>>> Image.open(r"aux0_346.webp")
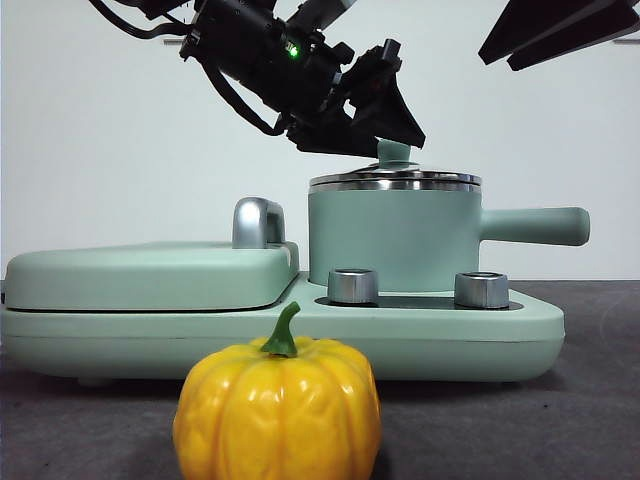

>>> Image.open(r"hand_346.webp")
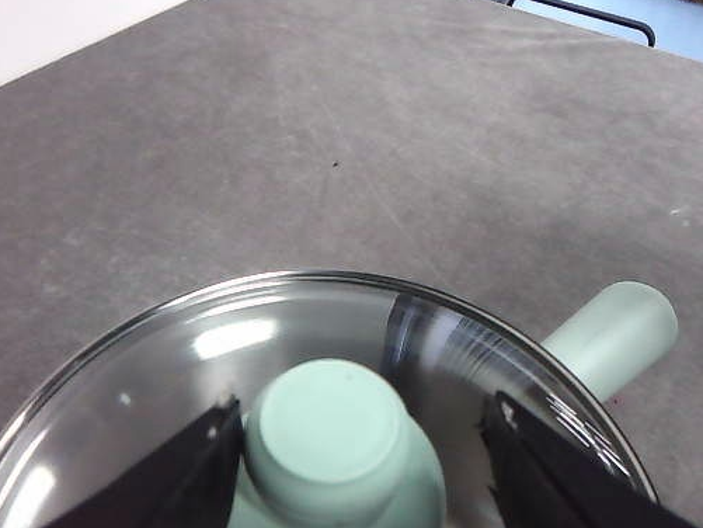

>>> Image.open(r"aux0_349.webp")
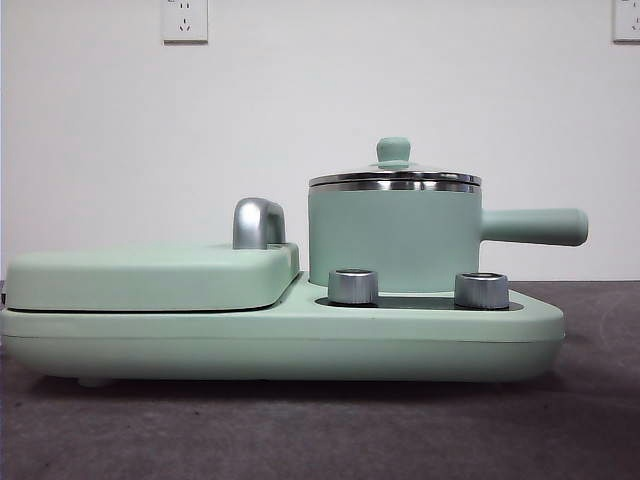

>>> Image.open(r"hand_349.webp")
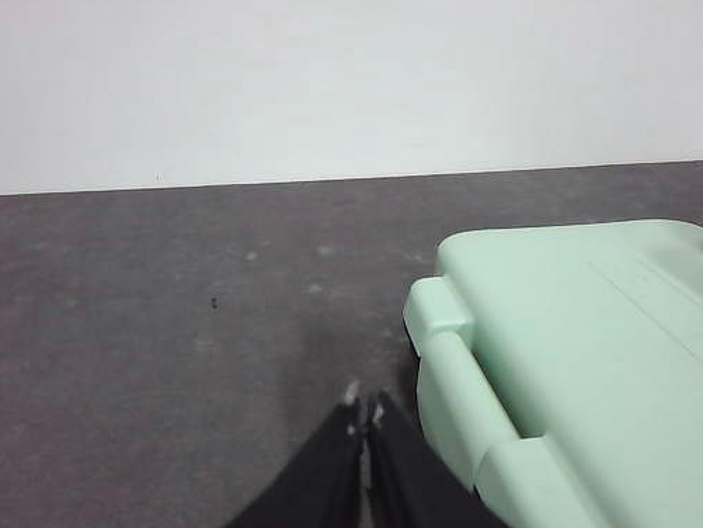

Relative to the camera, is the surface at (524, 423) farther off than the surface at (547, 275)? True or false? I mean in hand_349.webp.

False.

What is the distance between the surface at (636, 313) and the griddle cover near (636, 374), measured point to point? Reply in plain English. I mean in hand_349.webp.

Just about 4.8 centimetres.

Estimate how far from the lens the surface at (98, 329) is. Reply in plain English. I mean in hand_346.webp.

Around 36.6 centimetres.

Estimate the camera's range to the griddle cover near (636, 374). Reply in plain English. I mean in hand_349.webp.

Depth: 23.8 centimetres.

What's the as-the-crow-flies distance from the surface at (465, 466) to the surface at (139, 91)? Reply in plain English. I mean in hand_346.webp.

47.7 centimetres

